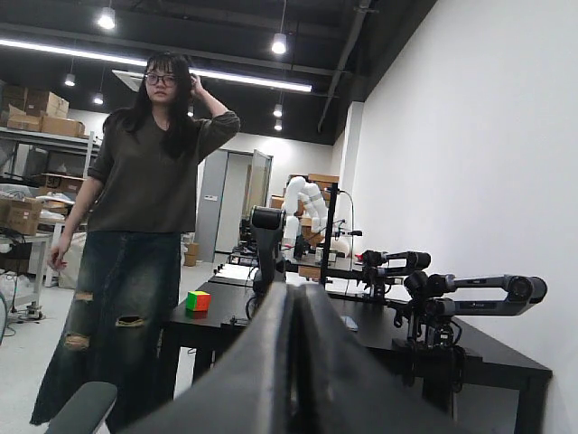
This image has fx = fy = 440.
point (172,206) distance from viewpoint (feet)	6
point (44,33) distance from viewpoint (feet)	18
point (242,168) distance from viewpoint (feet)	22
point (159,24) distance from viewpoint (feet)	17
